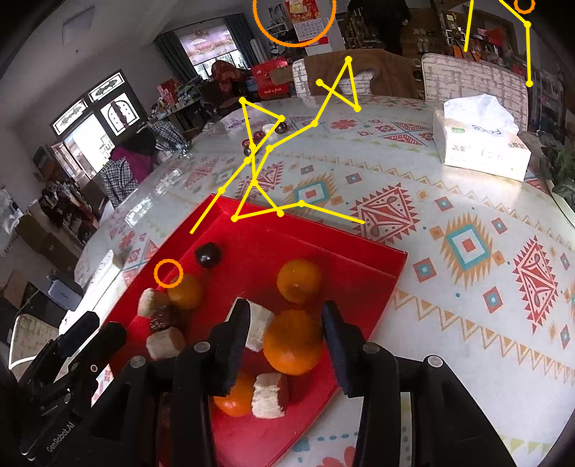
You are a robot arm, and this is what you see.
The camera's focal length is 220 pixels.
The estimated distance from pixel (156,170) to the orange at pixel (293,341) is 72.2 cm.
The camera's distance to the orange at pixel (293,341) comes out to 10.2 cm.
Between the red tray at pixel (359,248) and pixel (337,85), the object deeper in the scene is pixel (337,85).
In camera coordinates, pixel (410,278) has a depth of 15.7 cm.
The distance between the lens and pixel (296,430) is 11.2 cm.
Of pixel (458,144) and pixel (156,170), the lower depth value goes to pixel (458,144).
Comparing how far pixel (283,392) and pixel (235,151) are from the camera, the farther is pixel (235,151).
